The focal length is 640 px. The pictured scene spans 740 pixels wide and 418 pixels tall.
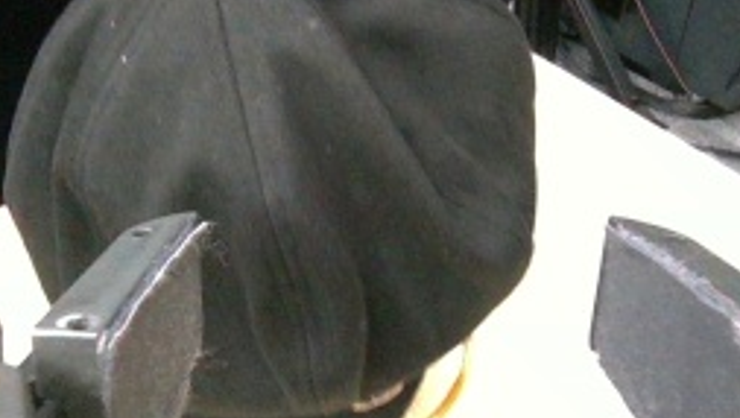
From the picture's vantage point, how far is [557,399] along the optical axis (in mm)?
356

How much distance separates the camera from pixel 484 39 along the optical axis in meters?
0.225

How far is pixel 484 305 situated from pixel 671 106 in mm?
1408

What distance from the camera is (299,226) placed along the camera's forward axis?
181 mm

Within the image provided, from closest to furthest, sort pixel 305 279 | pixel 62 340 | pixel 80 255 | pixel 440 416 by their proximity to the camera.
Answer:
1. pixel 62 340
2. pixel 305 279
3. pixel 80 255
4. pixel 440 416

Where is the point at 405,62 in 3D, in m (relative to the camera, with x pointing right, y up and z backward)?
(0.011, 0.049, -0.214)

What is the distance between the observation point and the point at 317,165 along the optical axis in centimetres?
18.4

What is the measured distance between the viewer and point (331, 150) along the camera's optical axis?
0.186m

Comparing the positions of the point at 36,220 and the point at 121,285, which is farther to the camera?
the point at 36,220

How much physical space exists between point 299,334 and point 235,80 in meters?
0.078

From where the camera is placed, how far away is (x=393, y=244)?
19.6cm

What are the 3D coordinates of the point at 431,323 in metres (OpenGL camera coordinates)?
(0.020, -0.037, -0.209)

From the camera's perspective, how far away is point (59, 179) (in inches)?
7.85

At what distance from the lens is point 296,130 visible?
18.2 centimetres

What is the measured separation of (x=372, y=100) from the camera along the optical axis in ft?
0.631

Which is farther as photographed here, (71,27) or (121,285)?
(71,27)

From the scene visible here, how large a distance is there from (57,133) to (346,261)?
0.108 m

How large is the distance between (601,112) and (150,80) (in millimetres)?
410

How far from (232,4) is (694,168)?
384 millimetres

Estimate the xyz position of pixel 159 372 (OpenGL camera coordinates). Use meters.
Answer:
(-0.027, -0.021, -0.079)

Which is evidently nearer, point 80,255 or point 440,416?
point 80,255

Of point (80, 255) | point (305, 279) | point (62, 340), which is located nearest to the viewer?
point (62, 340)
